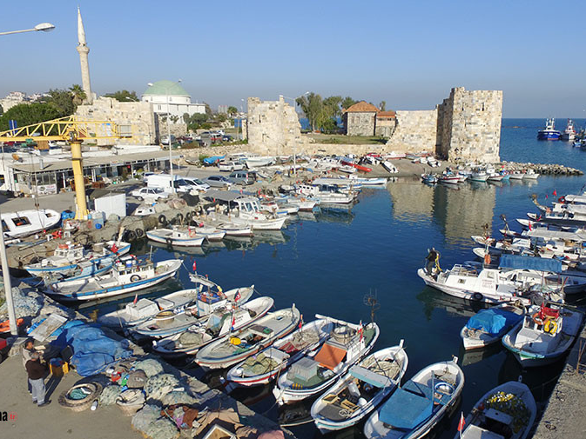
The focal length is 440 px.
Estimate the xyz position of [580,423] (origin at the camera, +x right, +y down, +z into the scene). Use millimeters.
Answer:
(6254, 4450, 9448)

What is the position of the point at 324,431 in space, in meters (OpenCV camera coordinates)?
(0.83, 5.58, 11.65)

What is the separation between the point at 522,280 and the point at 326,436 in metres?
12.5

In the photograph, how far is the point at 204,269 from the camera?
25469 mm

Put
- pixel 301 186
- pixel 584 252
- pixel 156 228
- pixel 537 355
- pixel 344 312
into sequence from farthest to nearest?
pixel 301 186 > pixel 156 228 > pixel 584 252 > pixel 344 312 > pixel 537 355

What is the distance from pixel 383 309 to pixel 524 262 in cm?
695

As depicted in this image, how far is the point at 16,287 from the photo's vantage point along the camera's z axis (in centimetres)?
1790

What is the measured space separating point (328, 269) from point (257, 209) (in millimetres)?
10888

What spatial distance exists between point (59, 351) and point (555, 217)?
32.5 metres

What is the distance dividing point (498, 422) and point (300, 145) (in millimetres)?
59259

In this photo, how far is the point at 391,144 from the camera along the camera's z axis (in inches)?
2733

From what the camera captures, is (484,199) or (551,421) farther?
(484,199)

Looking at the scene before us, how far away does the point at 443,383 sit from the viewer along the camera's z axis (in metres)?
12.6

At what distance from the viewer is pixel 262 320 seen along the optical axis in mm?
16804

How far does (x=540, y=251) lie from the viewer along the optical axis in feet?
76.4

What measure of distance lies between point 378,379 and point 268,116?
54654mm

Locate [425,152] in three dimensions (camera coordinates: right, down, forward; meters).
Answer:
(20.51, -10.38, 68.04)

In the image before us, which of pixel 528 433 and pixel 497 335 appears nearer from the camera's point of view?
pixel 528 433

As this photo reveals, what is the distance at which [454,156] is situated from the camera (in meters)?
63.4

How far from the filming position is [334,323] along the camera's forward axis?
16.1m

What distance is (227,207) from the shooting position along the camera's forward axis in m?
34.4

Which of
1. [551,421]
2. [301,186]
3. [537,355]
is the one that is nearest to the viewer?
[551,421]

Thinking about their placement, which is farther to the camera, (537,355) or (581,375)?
(537,355)
